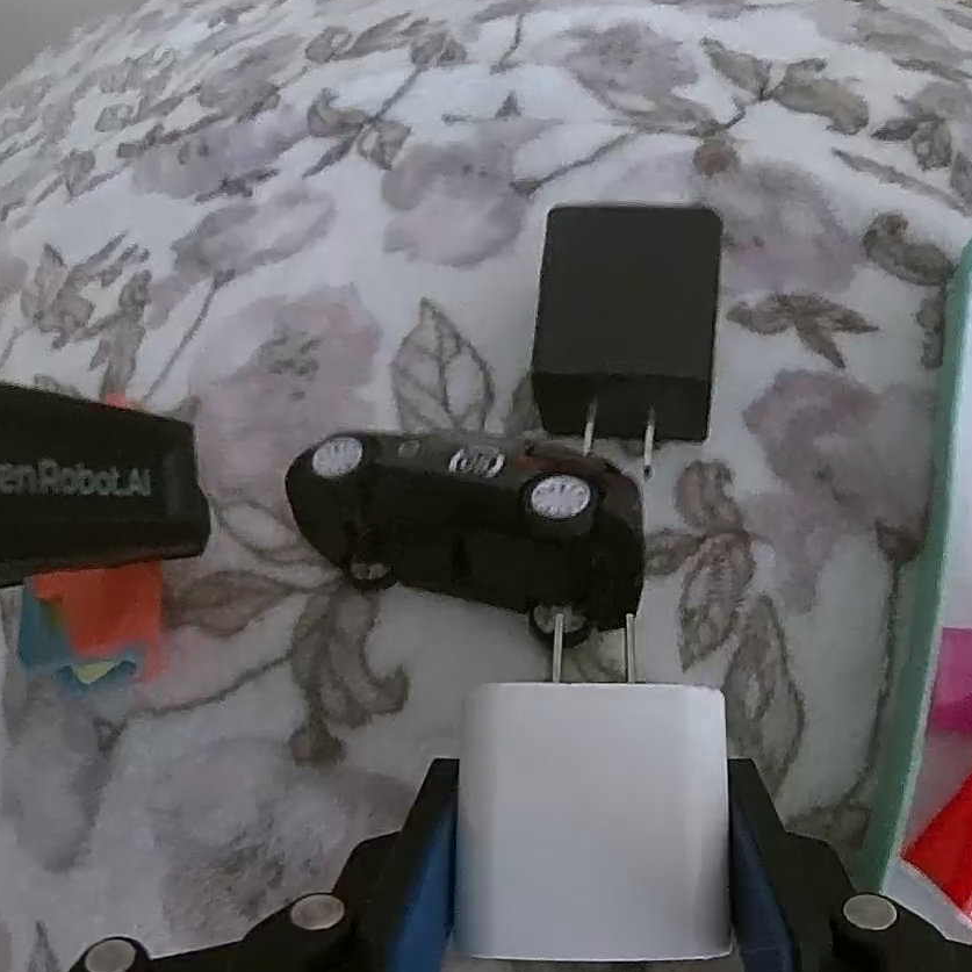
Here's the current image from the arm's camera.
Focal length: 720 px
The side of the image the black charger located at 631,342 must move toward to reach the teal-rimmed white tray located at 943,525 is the right.
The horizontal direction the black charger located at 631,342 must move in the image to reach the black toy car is left.
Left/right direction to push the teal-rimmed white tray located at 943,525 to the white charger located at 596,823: left.
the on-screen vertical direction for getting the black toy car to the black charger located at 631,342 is up
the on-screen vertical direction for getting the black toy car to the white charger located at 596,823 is down
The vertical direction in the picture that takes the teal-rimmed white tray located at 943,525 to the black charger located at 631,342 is up.
